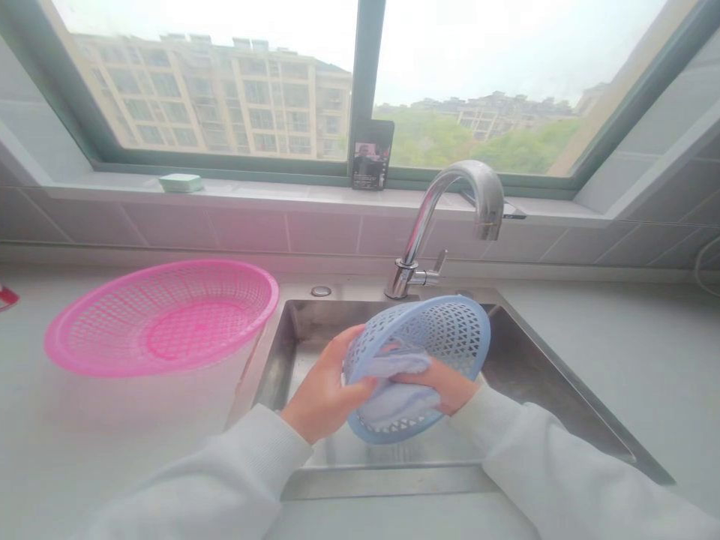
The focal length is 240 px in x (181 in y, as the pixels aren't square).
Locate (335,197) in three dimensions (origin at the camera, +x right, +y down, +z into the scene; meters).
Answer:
(-0.050, -0.194, 0.480)

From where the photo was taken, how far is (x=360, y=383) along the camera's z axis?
234 millimetres

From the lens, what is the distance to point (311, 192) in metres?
0.494

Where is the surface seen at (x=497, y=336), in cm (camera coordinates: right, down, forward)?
(29.1, 19.0, 51.4)

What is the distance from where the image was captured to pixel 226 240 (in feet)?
1.673

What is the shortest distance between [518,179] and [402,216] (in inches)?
14.31

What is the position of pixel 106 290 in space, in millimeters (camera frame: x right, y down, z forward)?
(-391, 43, 356)

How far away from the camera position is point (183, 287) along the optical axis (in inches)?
17.52

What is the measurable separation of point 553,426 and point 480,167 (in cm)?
35.4

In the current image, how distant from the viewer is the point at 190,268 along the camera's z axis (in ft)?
1.426

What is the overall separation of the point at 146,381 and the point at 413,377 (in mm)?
352

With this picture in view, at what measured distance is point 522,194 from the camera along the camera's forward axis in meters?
0.617

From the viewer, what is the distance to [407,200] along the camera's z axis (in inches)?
19.52

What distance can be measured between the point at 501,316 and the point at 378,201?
407 mm

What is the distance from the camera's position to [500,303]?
519 millimetres

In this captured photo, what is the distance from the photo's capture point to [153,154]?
20.13 inches

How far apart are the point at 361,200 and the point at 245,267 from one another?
282mm
